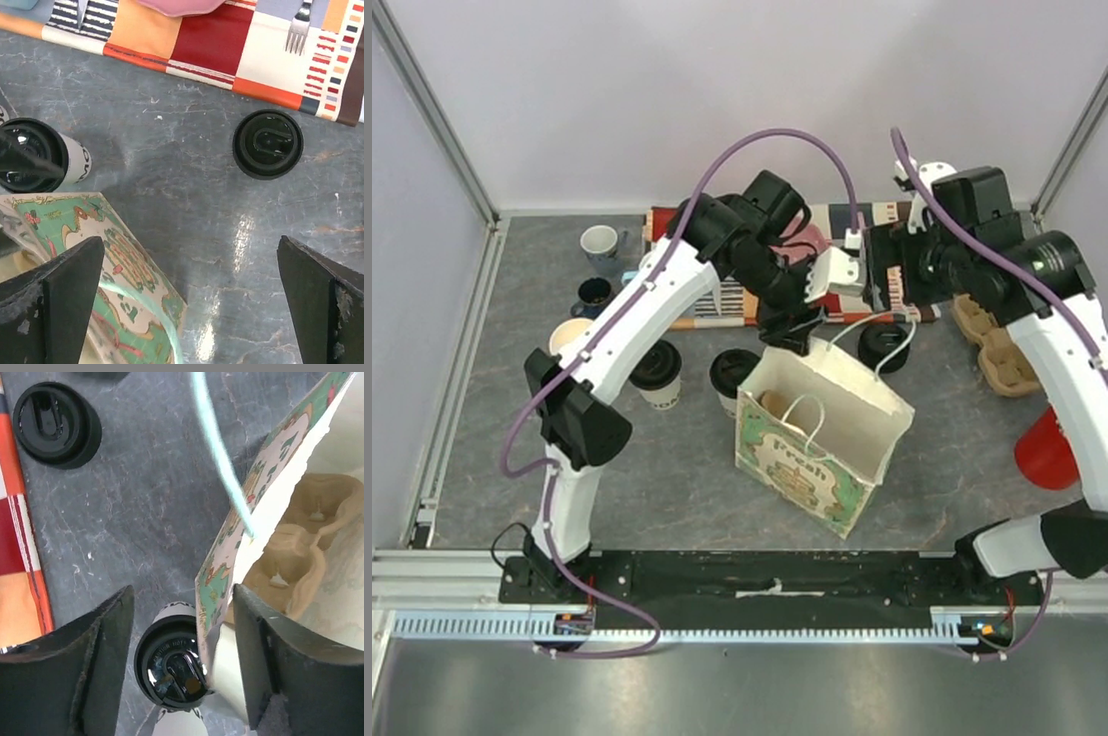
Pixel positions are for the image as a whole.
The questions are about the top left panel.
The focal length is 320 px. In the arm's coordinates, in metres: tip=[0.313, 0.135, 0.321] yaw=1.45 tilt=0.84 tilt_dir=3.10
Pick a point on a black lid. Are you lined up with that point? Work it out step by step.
Black lid: pixel (267, 144)
Where the gripper would land if lowered vertically: (212, 208)
Offset right in the picture ≈ 0.072 m
Offset up in the picture ≈ 0.081 m
Picture right, in the arm's axes = (cos(yaw), sin(yaw)) = (cos(1.45), sin(1.45)) = (0.121, 0.993)
Picture up, in the arm's axes = (-sin(yaw), cos(yaw)) = (-0.993, 0.121)
Move = offset right · picture right + offset up · picture up = 0.072 · (0.121, 0.993) + 0.081 · (-0.993, 0.121) = (-0.072, 0.081) m
New position = tip + move = (0.313, 0.135) + (-0.072, 0.081) = (0.241, 0.216) m
Distance to move = √((-0.072)² + 0.081²) = 0.108 m
Lined up (within 0.02 m)? 0.108 ≥ 0.02, so no
